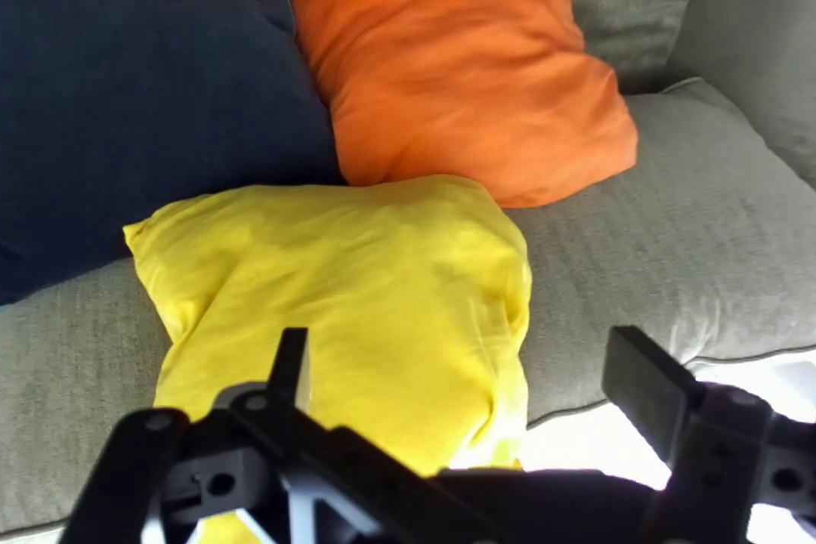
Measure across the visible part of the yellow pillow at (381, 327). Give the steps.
True size ≈ 34.2 cm
Edge pixels: (171, 339), (527, 320)
Apparent size = √((527 - 171)² + (339 - 320)²) = 357 px
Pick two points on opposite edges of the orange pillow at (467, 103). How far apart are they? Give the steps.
True size ≈ 37.6 cm
Edge pixels: (328, 103), (624, 103)
Apparent size = 624 - 328 = 296 px
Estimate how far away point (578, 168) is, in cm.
68.3
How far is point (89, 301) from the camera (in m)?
0.588
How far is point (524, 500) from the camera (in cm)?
8.9
